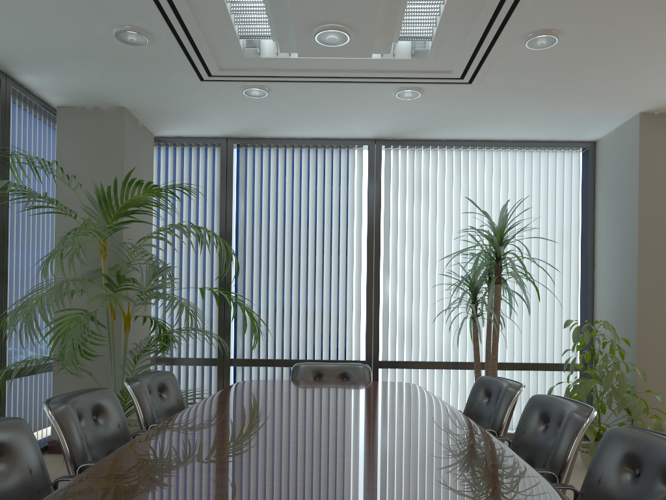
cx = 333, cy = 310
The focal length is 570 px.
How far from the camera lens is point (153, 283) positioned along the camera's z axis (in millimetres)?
4364

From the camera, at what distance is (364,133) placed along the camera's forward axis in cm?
568

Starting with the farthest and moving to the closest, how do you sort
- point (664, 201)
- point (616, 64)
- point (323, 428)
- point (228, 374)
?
point (228, 374) > point (664, 201) > point (616, 64) > point (323, 428)

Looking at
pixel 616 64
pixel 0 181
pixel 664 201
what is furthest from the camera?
pixel 664 201

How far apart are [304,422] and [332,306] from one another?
11.0 ft

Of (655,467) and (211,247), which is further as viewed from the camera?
(211,247)

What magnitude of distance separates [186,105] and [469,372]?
3745 millimetres

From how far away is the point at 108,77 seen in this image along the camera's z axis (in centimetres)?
440

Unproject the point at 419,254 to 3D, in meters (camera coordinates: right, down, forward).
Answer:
(0.89, -0.58, 5.94)

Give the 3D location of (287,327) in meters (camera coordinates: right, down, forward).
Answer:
(-0.48, 0.17, 5.96)

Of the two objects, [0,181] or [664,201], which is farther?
[664,201]

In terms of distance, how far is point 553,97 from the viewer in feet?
15.4

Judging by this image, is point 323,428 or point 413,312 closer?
point 323,428

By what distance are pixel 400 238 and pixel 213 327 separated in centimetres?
216

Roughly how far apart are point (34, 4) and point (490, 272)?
4027mm

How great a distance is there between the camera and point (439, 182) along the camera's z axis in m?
5.97

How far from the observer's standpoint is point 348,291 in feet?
19.6

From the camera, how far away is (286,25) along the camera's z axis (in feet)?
11.0

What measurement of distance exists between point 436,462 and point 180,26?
121 inches

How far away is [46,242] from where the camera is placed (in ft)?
17.3

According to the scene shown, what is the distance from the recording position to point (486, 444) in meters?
2.26

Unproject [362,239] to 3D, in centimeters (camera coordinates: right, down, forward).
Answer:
(31, -74, 601)

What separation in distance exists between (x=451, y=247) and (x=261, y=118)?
229 cm
